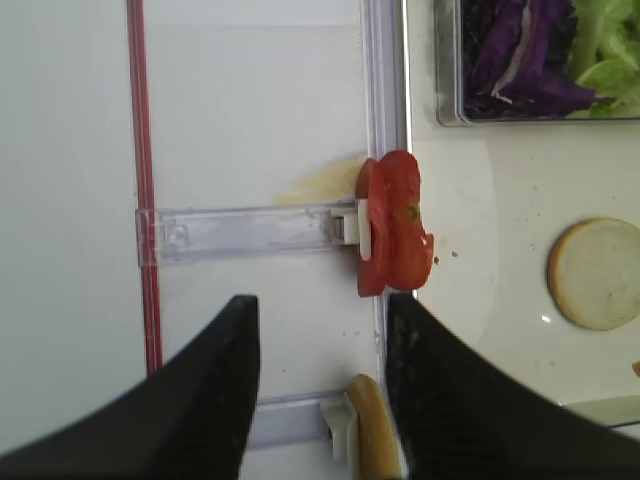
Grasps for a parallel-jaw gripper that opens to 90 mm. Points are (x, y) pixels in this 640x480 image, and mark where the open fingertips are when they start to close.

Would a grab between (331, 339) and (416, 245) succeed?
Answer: No

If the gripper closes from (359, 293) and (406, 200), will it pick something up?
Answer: No

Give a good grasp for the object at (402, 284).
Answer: [[323, 230], [429, 215]]

